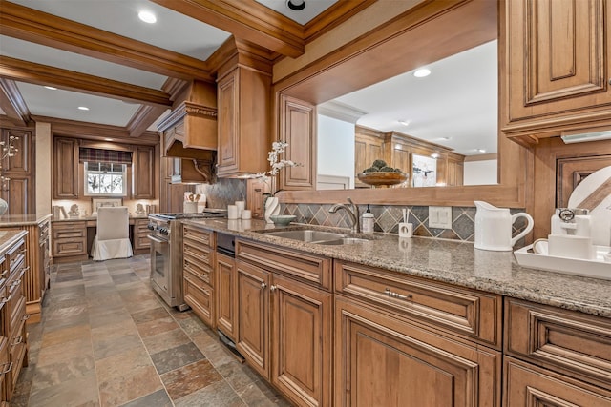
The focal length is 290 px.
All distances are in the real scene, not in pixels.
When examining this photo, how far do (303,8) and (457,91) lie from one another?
199 centimetres

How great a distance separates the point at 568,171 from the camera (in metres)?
1.19

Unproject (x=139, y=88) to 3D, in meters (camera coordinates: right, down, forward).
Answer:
(-2.10, -1.46, 3.66)

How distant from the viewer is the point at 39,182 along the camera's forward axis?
504cm

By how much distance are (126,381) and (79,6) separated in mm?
2667

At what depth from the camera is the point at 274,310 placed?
1.61 m

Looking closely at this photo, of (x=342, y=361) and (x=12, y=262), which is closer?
(x=342, y=361)

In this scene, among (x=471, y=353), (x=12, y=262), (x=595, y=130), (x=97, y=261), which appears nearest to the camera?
(x=471, y=353)

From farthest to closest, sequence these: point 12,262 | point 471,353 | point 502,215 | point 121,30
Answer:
point 121,30 > point 12,262 > point 502,215 > point 471,353

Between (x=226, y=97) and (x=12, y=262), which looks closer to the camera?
(x=12, y=262)

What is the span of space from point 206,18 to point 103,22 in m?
1.04

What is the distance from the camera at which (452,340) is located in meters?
0.88

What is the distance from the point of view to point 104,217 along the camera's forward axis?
507cm

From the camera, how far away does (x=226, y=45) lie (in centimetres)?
266

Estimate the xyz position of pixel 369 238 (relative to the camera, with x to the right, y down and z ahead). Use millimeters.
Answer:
(393, 215, 1761)

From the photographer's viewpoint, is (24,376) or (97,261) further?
(97,261)

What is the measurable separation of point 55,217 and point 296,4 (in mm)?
5978

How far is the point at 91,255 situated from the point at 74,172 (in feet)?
5.58

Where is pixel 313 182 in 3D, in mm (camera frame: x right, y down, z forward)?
(86, -223, 3070)

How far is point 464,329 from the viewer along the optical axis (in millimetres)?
847

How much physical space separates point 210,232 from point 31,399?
139 cm

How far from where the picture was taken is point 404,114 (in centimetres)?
391

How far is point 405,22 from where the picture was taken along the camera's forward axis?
1713 mm
